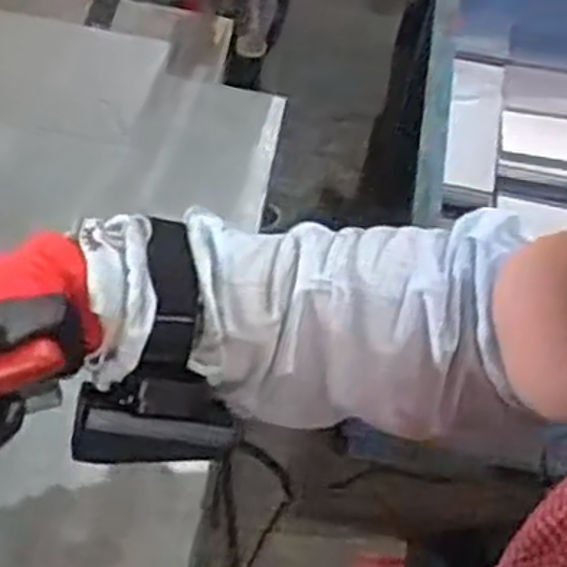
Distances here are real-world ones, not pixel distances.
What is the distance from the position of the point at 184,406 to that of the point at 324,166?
5.357ft

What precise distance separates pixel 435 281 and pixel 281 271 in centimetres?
7.0

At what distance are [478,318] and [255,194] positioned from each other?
369mm

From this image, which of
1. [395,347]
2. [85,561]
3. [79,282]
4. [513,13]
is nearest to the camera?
[79,282]

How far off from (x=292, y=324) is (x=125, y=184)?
37.1cm

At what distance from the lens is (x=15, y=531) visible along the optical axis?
60.4 cm

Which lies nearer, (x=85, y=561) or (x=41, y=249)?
(x=41, y=249)

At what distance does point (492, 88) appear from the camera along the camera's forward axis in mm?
1694

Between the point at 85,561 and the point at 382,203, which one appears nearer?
the point at 85,561

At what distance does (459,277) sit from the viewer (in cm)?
43.6

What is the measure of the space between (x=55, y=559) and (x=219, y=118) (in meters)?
0.36

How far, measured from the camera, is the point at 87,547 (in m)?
0.61

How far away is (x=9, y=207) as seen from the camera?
73.6 cm

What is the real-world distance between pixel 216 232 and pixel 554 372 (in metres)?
0.16

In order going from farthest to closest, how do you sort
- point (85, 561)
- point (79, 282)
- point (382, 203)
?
point (382, 203) → point (85, 561) → point (79, 282)

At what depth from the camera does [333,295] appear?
42.9 centimetres

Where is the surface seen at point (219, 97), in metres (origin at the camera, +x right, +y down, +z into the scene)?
(-0.054, -0.156, 0.790)

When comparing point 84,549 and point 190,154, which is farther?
point 190,154

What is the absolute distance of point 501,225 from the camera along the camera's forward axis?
1.492 feet

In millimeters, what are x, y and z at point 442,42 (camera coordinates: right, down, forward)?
(230, -347, 1358)

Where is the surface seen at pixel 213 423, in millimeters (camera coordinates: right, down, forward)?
(-31, 62, 434)

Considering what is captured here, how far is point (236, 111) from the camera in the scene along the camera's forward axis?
0.79 meters

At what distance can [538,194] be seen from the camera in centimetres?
161.5
